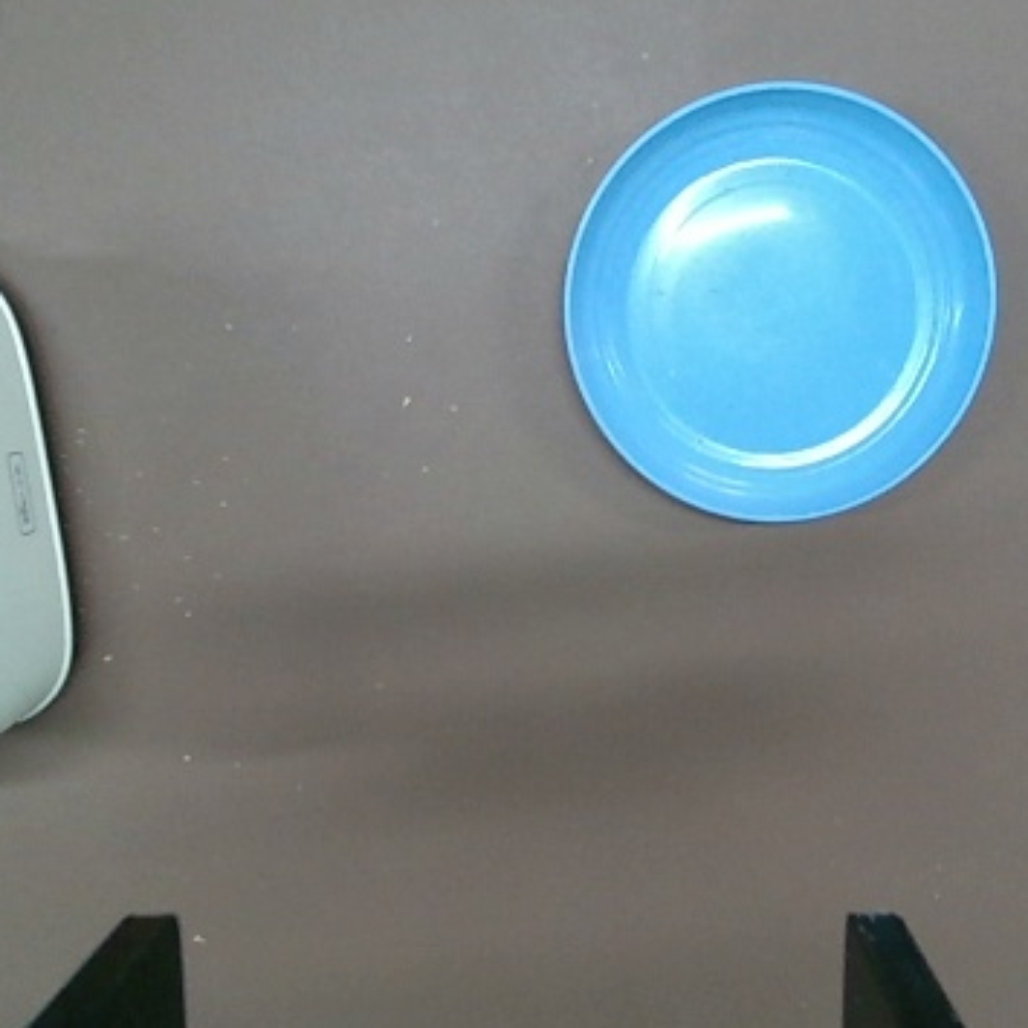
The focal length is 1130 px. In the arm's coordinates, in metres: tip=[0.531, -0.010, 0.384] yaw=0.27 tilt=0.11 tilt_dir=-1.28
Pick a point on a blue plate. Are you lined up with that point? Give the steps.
Blue plate: pixel (780, 296)
Where the gripper would land: (564, 480)
Gap right in the picture: about 0.104 m
Gap up in the picture: about 0.085 m
Picture right, in the arm's axes = (cos(yaw), sin(yaw)) = (cos(0.27), sin(0.27)) = (0.964, 0.267)
Picture up, in the arm's axes = (-sin(yaw), cos(yaw)) = (-0.267, 0.964)
Move = gap right * picture right + gap up * picture up = 0.104 * (0.964, 0.267) + 0.085 * (-0.267, 0.964) = (0.078, 0.110) m
Target = tip + move = (0.531, -0.010) + (0.078, 0.110) = (0.609, 0.100) m
Length of the move = sqrt(0.078^2 + 0.110^2) = 0.135 m
Lined up (within 0.02 m)? 0.135 >= 0.02, so no
